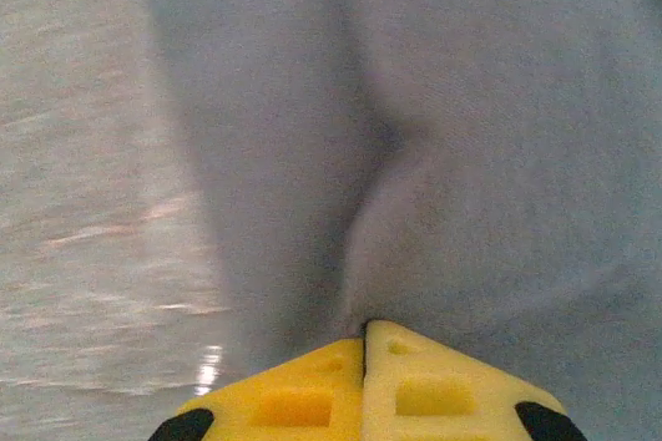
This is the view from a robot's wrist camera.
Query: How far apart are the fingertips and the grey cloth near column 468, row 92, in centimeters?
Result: I estimate 6.0 cm.
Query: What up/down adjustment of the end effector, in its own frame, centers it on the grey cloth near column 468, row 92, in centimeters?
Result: It's 3.9 cm up.
